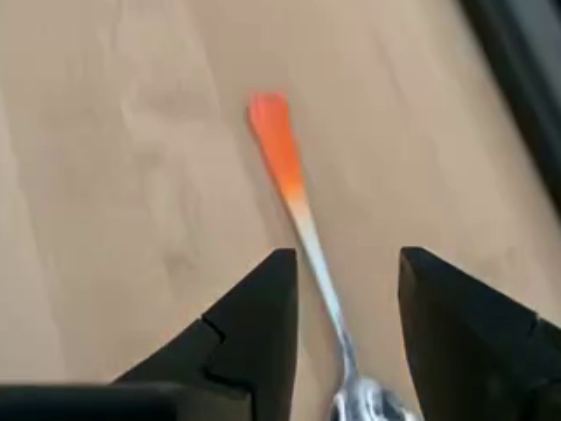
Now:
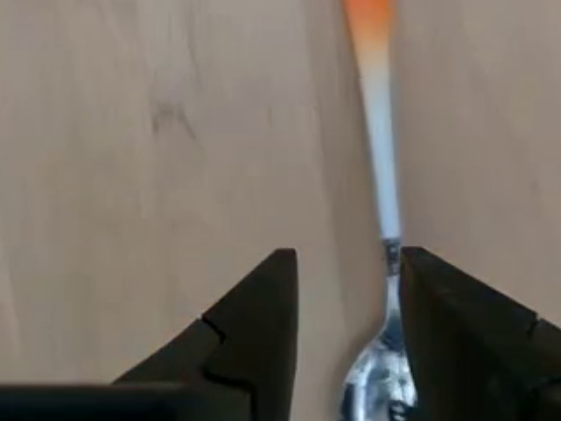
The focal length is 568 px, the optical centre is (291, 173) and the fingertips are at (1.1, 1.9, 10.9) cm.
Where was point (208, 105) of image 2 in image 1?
[202, 253]
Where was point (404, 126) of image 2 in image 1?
[327, 249]
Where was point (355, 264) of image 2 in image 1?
[316, 342]
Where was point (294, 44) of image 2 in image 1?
[250, 210]
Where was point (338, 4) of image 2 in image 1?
[272, 184]
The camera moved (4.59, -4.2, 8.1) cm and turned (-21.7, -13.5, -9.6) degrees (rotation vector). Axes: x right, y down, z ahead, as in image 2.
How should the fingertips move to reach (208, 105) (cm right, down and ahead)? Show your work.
Same point in image 1: (202, 253)
Lens distortion: small
With the camera's turn undone = (202, 253) rotated by (21.7, 13.5, 9.6) degrees = (343, 30)
Shift in x = 343 - 208 = 135 px
Pixels from centre = 343 - 291 = 52 px
Depth = (focal length * move right - pixels from centre * move ahead) / shift = (568 * 4.59 - 52 * 8.1) / 135 = (2607.12 - 421.2) / 135 = 2185.92 / 135 = 16.2 cm
Right of the camera = (x - centre x) * depth / focal length = (208 - 291) * 16.2 / 568 = -2.4 cm
Down from the camera = (y - centre y) * depth / focal length = (105 - 173) * 16.2 / 568 = -1.9 cm
From the fingertips = (right, down, depth) - fingertips = (-2.4, -1.9, 16.2) - (1.1, 1.9, 10.9) = (-3.5, -3.8, 5.3) cm
Between the fingers? no
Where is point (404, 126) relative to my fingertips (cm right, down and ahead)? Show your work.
Same point in image 1: (327, 249)
Lens distortion: small
With the camera's turn undone = (327, 249) rotated by (21.7, 13.5, 9.6) degrees = (474, 46)
Shift in y = 46 - 126 = -80 px
Pixels from centre = 46 - 173 = -127 px
Depth = (focal length * move down - pixels from centre * move ahead) / shift = (568 * (-4.2) - (-127) * 8.1) / (-80) = (-2385.6 - (-1028.7)) / (-80) = -1356.9 / (-80) = 17.0 cm
Right of the camera = (x - centre x) * depth / focal length = (404 - 291) * 17.0 / 568 = 3.4 cm
Down from the camera = (y - centre y) * depth / focal length = (126 - 173) * 17.0 / 568 = -1.4 cm
From the fingertips = (right, down, depth) - fingertips = (3.4, -1.4, 17.0) - (1.1, 1.9, 10.9) = (2.3, -3.3, 6.1) cm
Between the fingers? no
